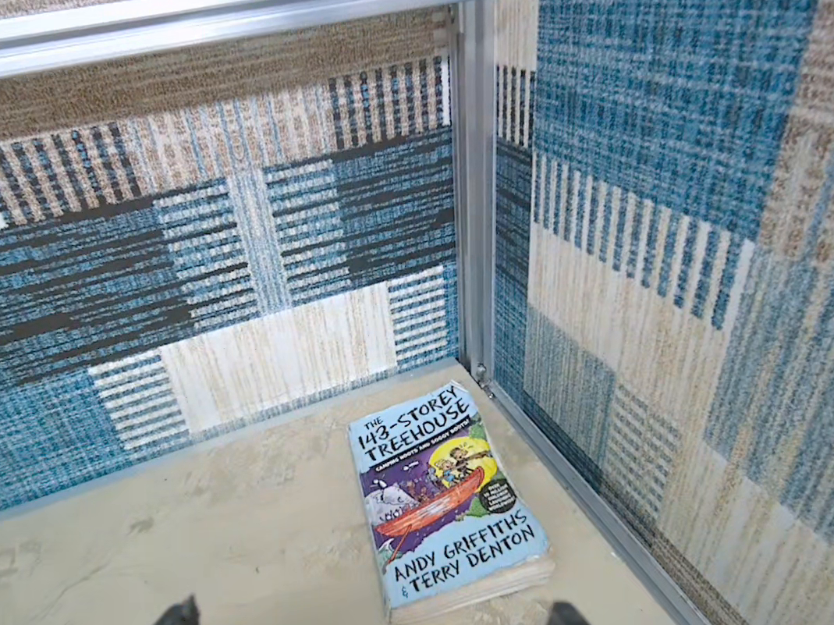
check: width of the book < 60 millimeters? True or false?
false
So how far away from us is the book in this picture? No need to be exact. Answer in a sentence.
The depth is 418 millimeters.
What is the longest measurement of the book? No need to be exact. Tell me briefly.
Estimated 195 millimeters.
